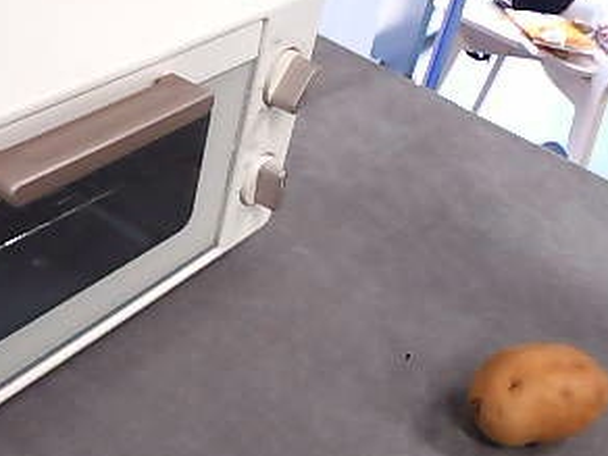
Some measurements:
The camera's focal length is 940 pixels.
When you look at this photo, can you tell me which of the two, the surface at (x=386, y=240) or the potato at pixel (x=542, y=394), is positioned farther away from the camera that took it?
The surface at (x=386, y=240).
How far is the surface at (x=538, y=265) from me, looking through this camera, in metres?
0.767 metres.
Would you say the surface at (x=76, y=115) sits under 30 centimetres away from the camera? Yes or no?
No.
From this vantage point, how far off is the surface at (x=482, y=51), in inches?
83.3 inches.
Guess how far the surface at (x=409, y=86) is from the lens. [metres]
0.977 metres.
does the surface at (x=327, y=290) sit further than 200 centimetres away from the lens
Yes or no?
No.
